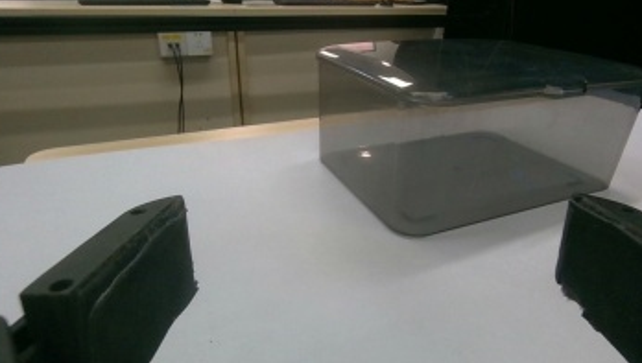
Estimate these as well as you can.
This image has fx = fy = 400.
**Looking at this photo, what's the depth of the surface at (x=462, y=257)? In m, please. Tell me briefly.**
Close to 0.256 metres.

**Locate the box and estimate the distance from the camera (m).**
(x=473, y=131), 0.250 metres

